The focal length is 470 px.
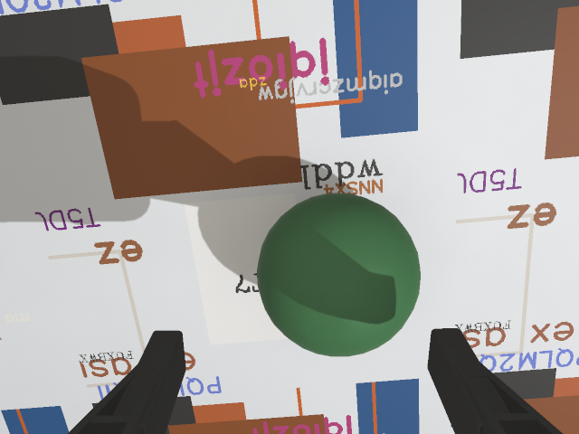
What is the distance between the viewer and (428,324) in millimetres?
207

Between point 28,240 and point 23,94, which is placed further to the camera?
point 28,240

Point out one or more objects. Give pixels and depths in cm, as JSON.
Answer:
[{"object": "ball", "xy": [338, 275], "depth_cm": 13.9}]

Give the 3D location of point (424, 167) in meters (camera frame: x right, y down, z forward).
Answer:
(0.052, -0.019, 0.183)

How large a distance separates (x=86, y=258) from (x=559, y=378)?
21.7 cm

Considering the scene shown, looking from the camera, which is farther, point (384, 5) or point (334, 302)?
point (384, 5)

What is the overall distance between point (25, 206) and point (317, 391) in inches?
5.86

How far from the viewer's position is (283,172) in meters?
0.18

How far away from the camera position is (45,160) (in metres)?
0.18

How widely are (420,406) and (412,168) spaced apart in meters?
0.12

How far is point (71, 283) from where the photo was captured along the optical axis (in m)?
0.20

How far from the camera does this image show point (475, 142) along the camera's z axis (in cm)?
18.0

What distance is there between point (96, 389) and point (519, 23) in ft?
0.76

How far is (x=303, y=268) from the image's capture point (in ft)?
0.47

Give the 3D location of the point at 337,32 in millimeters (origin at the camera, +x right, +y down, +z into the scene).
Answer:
(17, -65, 167)

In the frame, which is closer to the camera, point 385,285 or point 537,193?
point 385,285

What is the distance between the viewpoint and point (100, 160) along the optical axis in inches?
7.20

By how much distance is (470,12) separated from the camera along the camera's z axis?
0.16m
